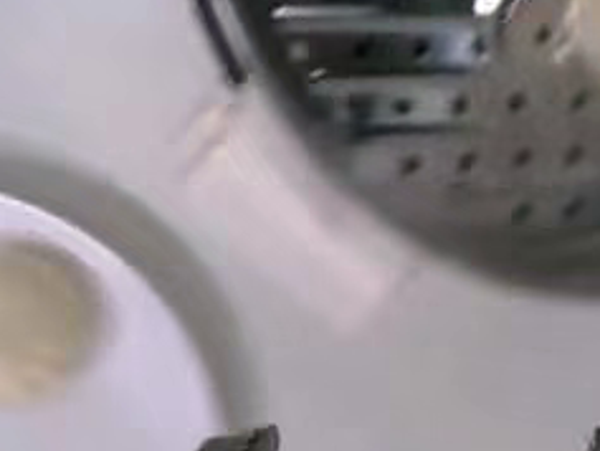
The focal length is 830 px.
**Question:** Now find how far the point at (137, 320) is from the point at (107, 419).
A: 6.1 centimeters
B: 12.0 centimeters
**Answer:** A

**Question:** What's the camera's distance to the point at (107, 419)?
A: 340.0 centimeters
B: 46.7 centimeters
C: 175.4 centimeters
D: 90.5 centimeters
**Answer:** B

**Question:** How far off is the point at (153, 203) from whoever took this picture?
A: 101.4 centimeters
B: 223.0 centimeters
C: 46.1 centimeters
**Answer:** C

**Question:** Need depth of the point at (300, 1) from the camera.
A: 50.2 centimeters
B: 78.3 centimeters
C: 122.2 centimeters
D: 32.1 centimeters
**Answer:** D

**Question:** What's the as-the-crow-flies distance from the point at (416, 279) to the point at (18, 95)?
A: 42.6 centimeters
B: 13.3 centimeters
C: 23.8 centimeters
**Answer:** C

**Question:** Compute the depth of the point at (18, 95) in camera coordinates.
A: 305.0 centimeters
B: 160.3 centimeters
C: 84.3 centimeters
D: 44.3 centimeters
**Answer:** D

**Question:** Depth of the point at (72, 198) from the viewer?
A: 45.4 centimeters
B: 27.3 centimeters
**Answer:** A

